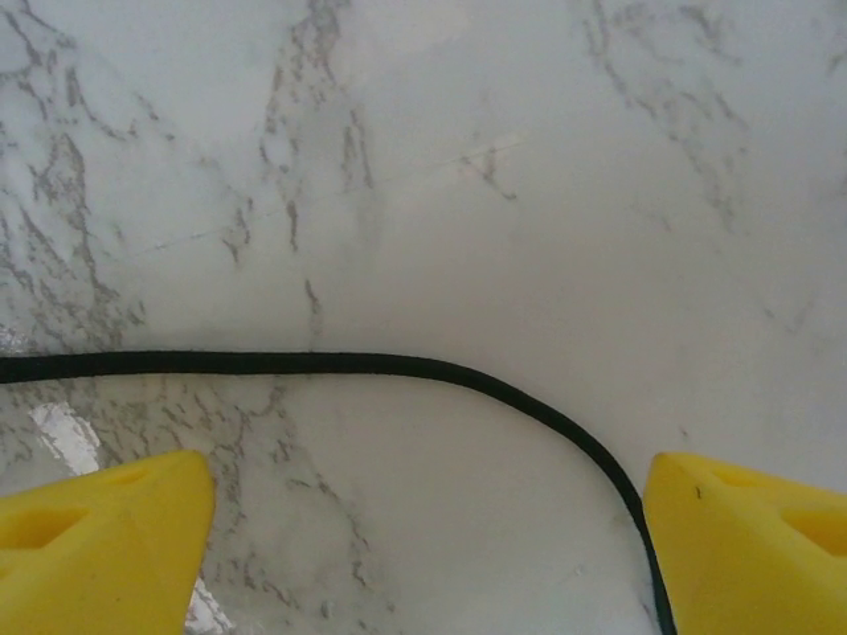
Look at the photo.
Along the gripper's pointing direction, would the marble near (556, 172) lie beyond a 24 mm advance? yep
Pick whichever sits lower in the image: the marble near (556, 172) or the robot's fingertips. the robot's fingertips
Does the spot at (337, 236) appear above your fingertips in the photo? yep
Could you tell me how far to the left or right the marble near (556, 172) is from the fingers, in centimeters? right 2.8 cm
